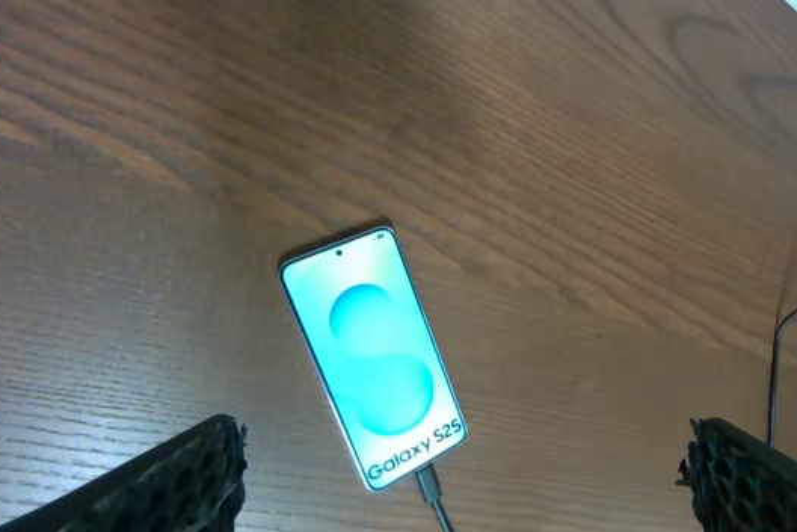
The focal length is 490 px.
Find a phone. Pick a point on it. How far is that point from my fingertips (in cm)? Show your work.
Where the fingertips would meet: pixel (459, 446), depth ≈ 9.5 cm
Phone: pixel (350, 292), depth ≈ 27.8 cm
Ahead = object depth − fingertip depth = 27.8 − 9.5 = 18.3 cm
Right of the fingertips ≈ -6.3 cm
Down from the fingertips ≈ -2.3 cm
Straight-line distance = √(ahead² + right² + down²) = √(18.3² + (-6.3)² + (-2.3)²) = 19.5 cm
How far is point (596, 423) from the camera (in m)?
0.377
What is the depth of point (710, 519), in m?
0.087
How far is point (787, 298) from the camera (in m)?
0.491
